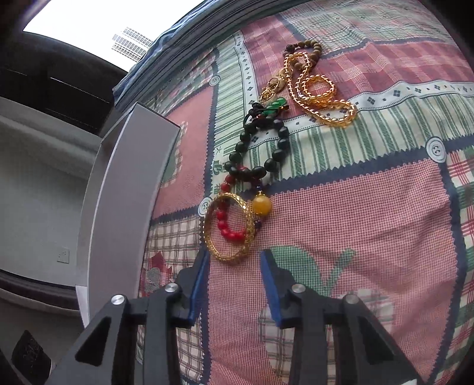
Give the pixel coordinates of a patchwork quilt.
(x=355, y=237)
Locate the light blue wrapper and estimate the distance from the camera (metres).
not in this picture
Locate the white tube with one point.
no white tube in this image
